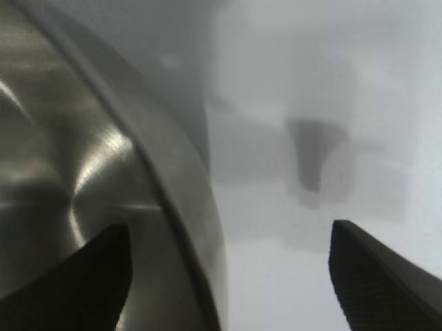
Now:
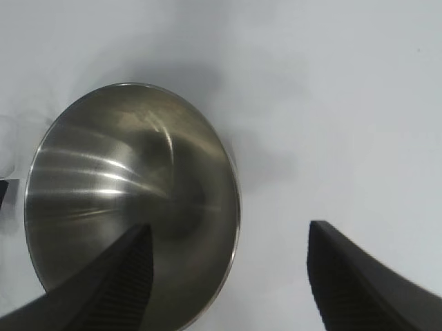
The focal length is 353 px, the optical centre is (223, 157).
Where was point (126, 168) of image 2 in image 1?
out of view
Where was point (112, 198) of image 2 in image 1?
out of view
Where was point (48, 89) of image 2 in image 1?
out of view
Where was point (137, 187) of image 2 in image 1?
out of view
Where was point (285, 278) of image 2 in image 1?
out of view
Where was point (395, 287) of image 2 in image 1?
on the gripper
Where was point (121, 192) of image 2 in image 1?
out of view
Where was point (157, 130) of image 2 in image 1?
out of view
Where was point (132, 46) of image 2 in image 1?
out of view
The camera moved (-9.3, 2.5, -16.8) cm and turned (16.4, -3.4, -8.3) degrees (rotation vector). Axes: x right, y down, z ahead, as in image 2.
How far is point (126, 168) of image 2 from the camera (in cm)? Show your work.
In image 1: out of view, so can't triangulate
Estimated depth ≈ 35.5 cm
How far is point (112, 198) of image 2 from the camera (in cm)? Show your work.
In image 1: out of view, so can't triangulate
Estimated depth ≈ 35.3 cm
